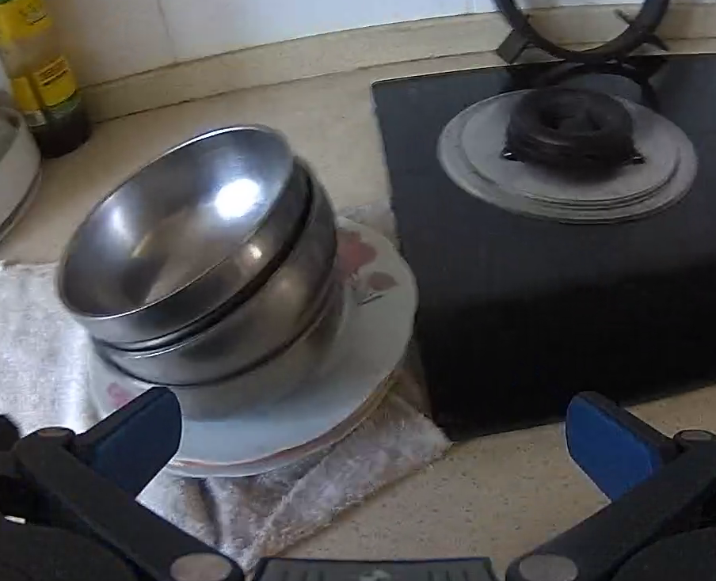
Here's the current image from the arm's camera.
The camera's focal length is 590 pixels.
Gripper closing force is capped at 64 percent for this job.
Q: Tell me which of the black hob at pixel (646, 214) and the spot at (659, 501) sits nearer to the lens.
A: The spot at (659, 501) is nearer the lens.
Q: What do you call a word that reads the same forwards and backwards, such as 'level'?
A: A word that reads the same in both directions is called a palindrome.
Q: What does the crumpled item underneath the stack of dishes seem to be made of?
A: Fabric
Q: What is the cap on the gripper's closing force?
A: The gripper's closing force is capped at 64 percent.
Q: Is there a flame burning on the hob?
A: No, it's unlit
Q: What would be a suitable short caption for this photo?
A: Stacked bowls beside a hob
